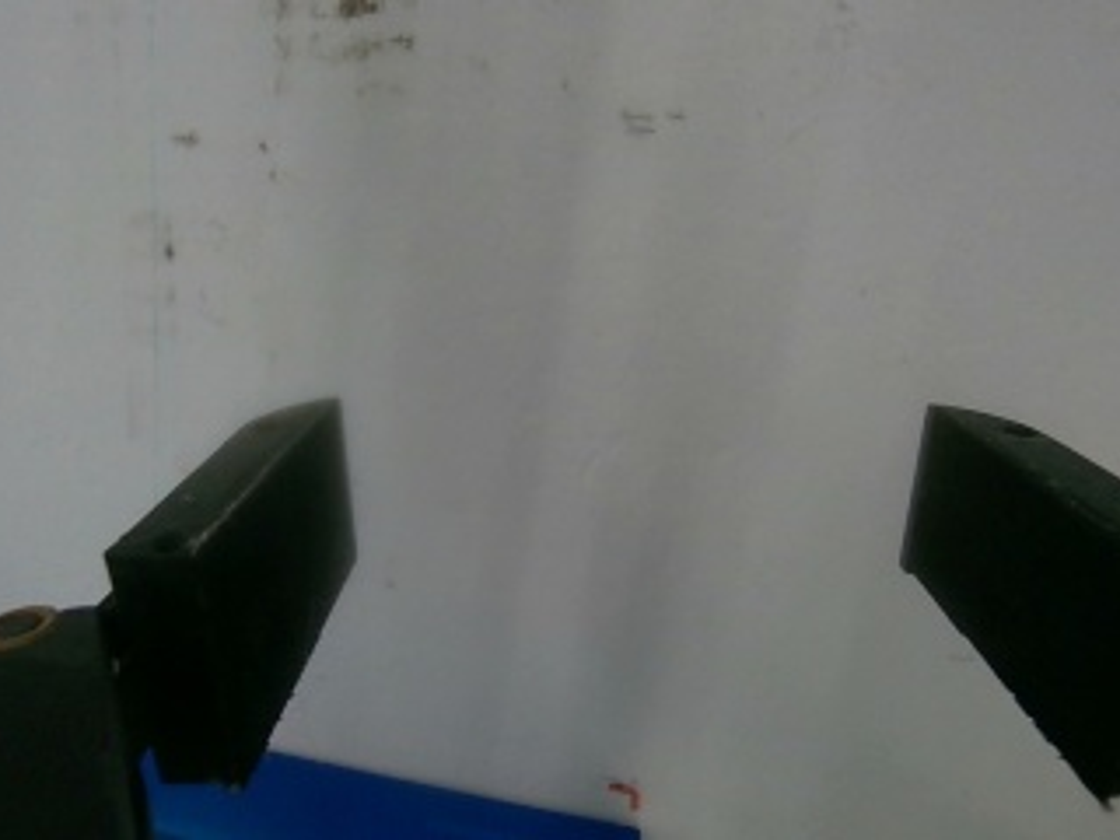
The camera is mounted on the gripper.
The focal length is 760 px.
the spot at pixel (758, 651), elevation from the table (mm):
0
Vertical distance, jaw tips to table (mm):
94
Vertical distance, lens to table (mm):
205
